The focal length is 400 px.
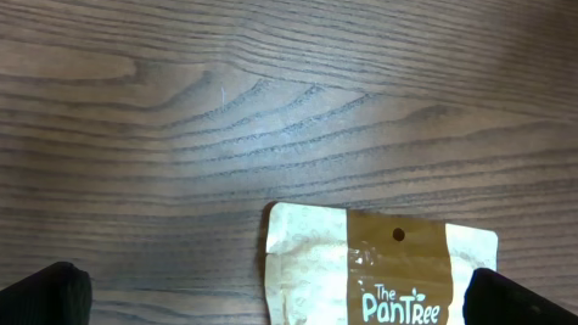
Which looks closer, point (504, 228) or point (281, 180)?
point (281, 180)

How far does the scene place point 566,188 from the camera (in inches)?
10.85

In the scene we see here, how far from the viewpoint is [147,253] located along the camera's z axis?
0.210 meters

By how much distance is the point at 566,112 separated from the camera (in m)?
0.272

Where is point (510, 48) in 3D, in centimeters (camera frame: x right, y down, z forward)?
(14.4, -7.5, 25.9)

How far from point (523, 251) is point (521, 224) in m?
0.018

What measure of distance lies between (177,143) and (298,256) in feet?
0.291

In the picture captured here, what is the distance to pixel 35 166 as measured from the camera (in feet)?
0.636

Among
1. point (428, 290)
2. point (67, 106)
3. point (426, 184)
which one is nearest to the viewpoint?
point (67, 106)

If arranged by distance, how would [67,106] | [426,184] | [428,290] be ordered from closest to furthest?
[67,106], [428,290], [426,184]

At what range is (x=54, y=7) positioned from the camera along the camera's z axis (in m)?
0.191

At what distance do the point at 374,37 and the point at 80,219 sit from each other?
19.3cm

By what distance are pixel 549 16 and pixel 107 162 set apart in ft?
0.961

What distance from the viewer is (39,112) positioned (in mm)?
193

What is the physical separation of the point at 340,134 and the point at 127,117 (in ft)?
0.389

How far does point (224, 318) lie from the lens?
22.2 centimetres

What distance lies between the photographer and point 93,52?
0.197 m

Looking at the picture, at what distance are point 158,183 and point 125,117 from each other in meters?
0.039

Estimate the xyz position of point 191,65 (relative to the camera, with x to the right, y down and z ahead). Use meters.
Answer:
(-0.053, -0.053, 0.210)

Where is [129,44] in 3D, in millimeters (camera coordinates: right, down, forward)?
(-84, -62, 201)

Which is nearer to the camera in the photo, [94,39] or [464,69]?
[94,39]

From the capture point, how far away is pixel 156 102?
206mm

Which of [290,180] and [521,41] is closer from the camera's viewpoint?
[290,180]
